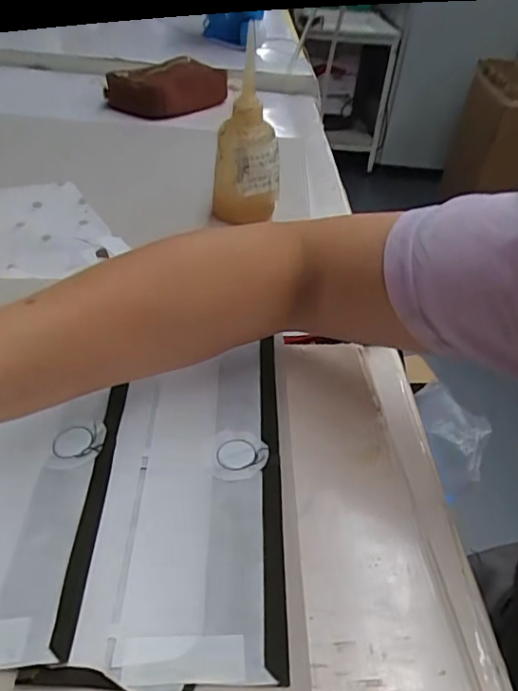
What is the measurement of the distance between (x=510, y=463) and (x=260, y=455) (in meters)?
0.791

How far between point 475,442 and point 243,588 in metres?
0.612

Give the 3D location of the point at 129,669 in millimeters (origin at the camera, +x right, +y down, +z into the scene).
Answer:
(-53, 132, 223)

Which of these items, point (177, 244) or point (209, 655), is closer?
point (209, 655)

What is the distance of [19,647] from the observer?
225 millimetres

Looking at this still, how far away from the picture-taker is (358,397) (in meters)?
0.354

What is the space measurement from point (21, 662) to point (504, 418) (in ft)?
2.875

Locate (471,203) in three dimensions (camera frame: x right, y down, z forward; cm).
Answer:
(11.1, -7.4, 28.4)

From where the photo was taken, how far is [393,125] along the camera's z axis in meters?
2.599

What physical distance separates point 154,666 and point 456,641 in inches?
5.16

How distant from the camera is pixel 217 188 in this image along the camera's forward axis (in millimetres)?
558

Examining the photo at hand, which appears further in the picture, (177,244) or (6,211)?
(6,211)

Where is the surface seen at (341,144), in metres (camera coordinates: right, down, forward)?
(0.356, -0.869, 2.372)

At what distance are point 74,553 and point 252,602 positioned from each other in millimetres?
87

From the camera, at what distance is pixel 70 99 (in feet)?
2.814

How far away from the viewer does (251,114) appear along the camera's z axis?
525mm

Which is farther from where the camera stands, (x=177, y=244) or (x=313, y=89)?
(x=313, y=89)

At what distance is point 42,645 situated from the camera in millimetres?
225

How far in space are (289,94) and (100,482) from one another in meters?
0.944

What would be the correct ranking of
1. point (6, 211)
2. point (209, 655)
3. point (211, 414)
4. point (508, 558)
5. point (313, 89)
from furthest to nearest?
1. point (313, 89)
2. point (6, 211)
3. point (508, 558)
4. point (211, 414)
5. point (209, 655)

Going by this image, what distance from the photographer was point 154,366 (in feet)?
0.990

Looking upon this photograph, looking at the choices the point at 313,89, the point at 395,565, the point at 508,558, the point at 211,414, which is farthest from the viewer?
the point at 313,89

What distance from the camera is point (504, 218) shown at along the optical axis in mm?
266
